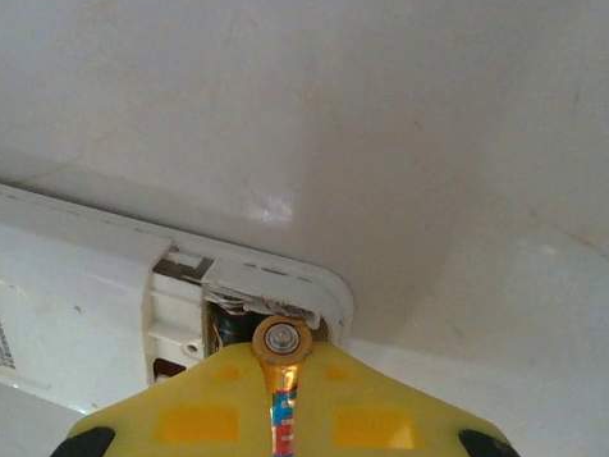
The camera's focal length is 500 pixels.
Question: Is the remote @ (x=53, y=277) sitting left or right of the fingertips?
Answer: left

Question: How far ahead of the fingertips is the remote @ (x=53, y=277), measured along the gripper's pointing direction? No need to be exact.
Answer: 1 centimeter

